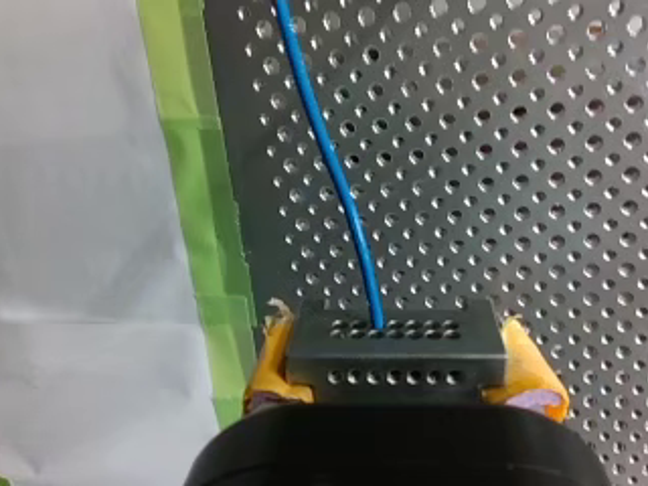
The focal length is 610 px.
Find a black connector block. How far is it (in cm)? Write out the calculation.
Location: (397, 355)
Opposite edges: (288, 351), (505, 351)
Size in pixels = 505 − 288 = 217 px
Real size ≈ 4.1 cm
Depth = focal length × real size ÷ size in pixels = 610 × 4.1 ÷ 217 = 11.5 cm
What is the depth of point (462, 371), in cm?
11.4
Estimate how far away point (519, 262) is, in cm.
38.2
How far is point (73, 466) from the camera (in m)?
0.552
